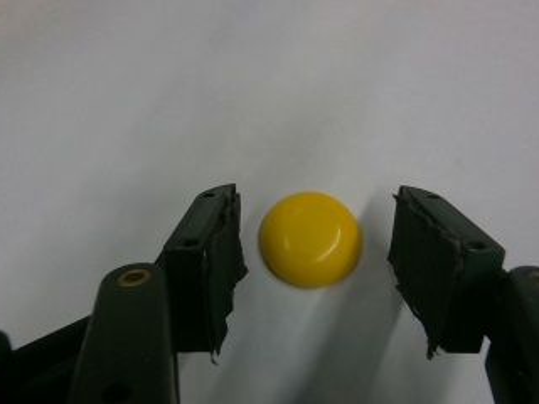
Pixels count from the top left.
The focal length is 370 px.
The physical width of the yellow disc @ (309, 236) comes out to 30 mm.
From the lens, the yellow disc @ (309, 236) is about 106 mm away.
